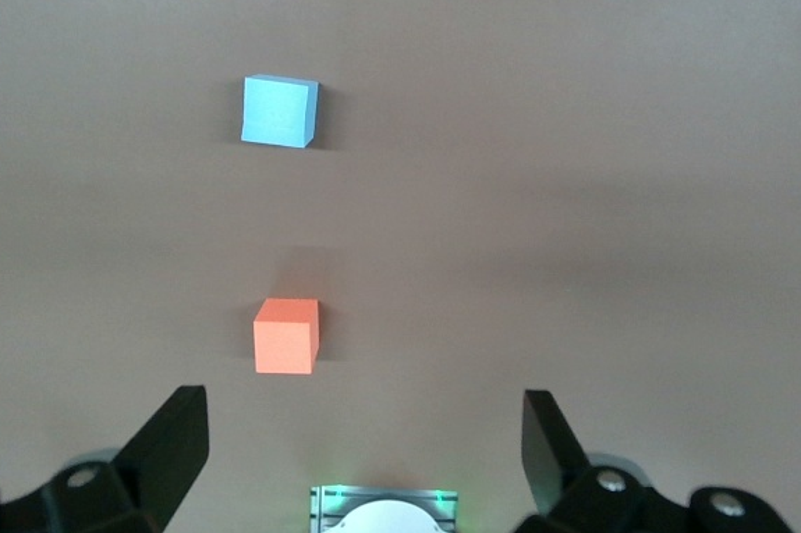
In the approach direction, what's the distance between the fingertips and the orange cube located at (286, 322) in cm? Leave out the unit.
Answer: 40.8
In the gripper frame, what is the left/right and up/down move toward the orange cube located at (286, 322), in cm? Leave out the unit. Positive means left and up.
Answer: [11.5, -11.4]
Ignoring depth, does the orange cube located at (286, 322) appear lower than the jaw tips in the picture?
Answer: no
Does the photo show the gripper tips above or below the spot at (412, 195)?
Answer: below
